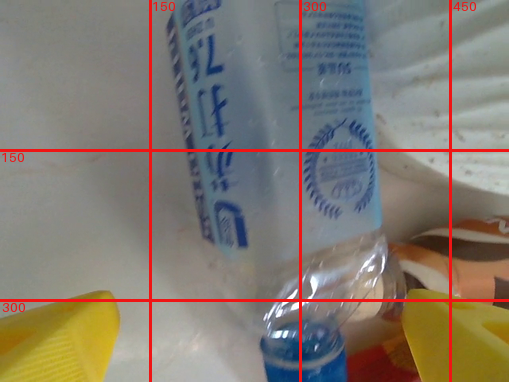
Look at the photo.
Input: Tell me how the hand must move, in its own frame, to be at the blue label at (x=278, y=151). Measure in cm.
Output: right by 0.5 cm; up by 4.6 cm; forward by 0.8 cm
